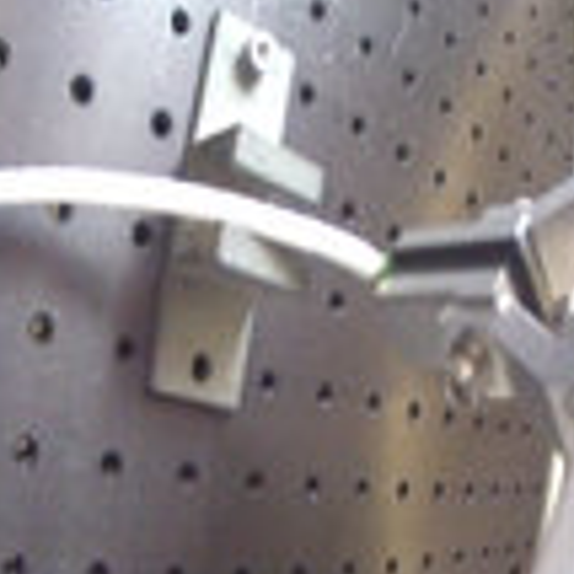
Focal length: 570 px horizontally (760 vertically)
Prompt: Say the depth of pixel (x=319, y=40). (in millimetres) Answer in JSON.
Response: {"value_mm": 195}

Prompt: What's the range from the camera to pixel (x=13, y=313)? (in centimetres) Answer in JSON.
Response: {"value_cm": 13.5}

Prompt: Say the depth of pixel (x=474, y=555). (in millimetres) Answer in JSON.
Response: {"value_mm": 264}

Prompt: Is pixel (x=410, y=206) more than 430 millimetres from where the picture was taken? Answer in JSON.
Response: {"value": false}

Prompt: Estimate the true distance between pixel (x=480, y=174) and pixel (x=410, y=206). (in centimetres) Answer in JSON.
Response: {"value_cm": 5.5}

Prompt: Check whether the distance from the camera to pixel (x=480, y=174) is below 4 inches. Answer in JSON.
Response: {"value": false}

